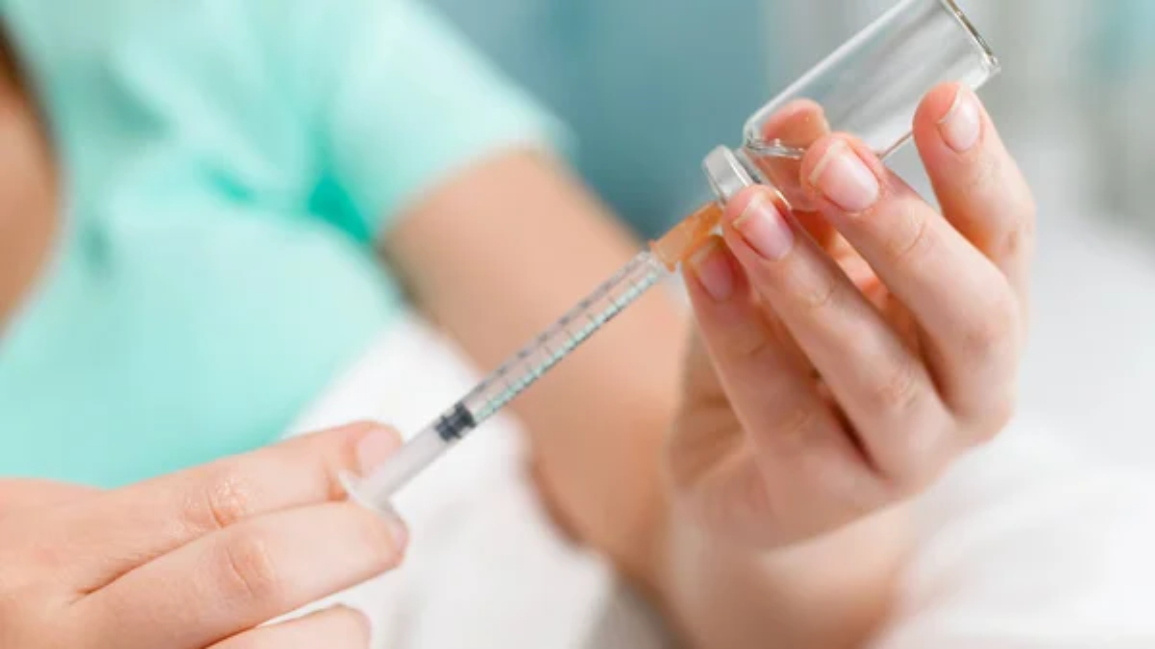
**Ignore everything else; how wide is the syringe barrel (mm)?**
7mm

